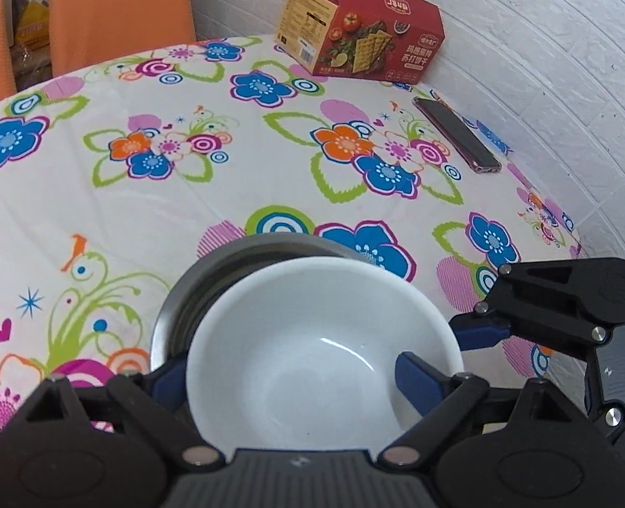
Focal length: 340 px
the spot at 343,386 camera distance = 14 cm
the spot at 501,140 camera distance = 51 cm
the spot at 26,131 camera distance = 23 cm
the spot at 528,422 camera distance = 6 cm
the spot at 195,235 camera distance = 23 cm
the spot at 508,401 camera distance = 8 cm
